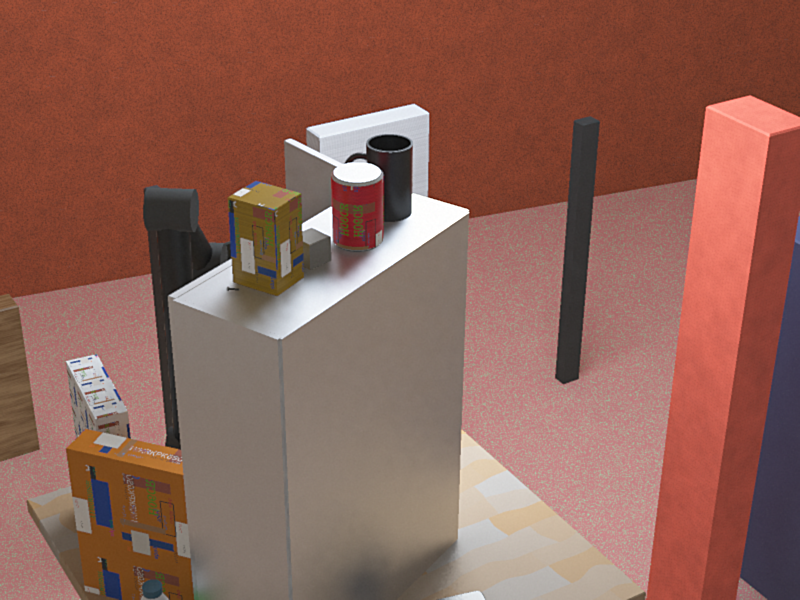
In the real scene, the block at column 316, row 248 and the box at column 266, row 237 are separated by 0.1 metres, point to point.
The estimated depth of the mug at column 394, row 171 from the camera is 2.0 metres.
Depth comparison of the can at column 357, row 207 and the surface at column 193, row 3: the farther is the surface at column 193, row 3.
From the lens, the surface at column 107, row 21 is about 4.6 metres away.
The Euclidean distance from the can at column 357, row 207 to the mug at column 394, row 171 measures 0.1 metres.
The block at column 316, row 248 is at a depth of 1.9 metres.
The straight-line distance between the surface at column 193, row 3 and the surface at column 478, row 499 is 2.7 metres.
